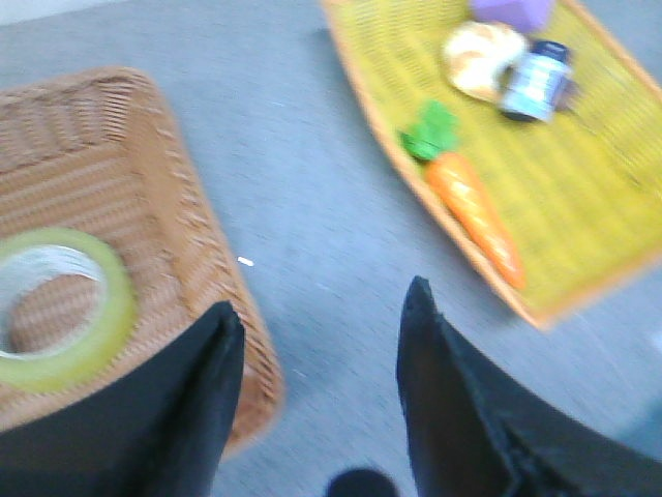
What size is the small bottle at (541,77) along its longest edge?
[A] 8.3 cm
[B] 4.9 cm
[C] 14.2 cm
A
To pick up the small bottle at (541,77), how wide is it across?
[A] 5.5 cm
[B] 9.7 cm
A
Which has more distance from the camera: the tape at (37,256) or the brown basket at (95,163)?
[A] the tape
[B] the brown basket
B
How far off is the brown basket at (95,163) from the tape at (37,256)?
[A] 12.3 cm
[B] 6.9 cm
A
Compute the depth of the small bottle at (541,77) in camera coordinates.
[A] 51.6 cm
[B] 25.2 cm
A
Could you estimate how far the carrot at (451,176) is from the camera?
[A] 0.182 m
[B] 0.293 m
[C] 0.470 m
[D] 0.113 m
C
